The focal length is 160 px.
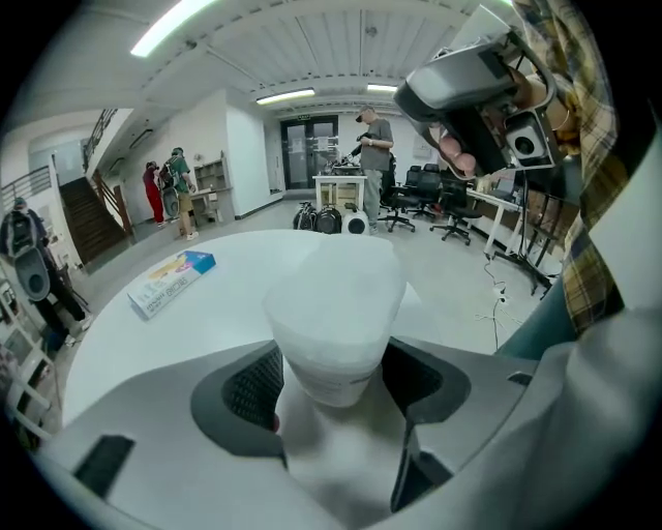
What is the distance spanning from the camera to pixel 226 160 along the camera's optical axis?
235.9 cm

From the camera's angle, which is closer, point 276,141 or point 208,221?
point 208,221

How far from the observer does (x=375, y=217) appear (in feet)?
6.80

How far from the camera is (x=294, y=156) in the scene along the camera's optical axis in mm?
4382

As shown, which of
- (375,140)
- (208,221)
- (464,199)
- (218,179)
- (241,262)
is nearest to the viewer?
(241,262)

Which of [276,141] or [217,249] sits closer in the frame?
[217,249]

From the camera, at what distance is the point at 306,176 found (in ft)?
15.43

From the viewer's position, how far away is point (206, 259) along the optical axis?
0.20 metres

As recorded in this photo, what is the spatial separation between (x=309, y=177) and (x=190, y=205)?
353.9 centimetres

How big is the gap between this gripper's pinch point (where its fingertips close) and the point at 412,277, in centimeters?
142.1

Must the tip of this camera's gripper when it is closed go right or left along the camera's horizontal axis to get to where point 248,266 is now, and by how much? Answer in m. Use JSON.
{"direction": "left", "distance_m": 0.139}

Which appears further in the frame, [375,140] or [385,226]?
[385,226]

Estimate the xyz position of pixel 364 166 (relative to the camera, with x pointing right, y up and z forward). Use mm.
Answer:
(390, 1207, 1720)

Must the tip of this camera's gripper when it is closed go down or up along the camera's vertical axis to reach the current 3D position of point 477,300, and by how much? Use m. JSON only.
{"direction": "down", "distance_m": 0.256}

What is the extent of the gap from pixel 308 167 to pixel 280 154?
3.256ft

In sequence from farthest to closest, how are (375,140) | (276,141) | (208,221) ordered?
(276,141) → (208,221) → (375,140)

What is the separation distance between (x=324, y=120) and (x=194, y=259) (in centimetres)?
561.3

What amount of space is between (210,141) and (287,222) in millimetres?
2347

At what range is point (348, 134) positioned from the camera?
3844 millimetres

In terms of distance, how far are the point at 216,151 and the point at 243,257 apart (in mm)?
3628

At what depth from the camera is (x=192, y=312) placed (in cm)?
14.2

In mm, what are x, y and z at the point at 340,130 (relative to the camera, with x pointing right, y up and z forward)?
(239, 3970, 3823)

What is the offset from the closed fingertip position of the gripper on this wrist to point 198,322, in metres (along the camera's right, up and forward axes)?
(-0.153, -0.009, 0.022)

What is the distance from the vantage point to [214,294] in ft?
0.56

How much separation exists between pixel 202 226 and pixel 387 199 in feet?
11.85

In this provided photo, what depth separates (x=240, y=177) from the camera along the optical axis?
9.090 ft

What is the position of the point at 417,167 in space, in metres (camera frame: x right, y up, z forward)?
(2.339, 2.697, 3.623)
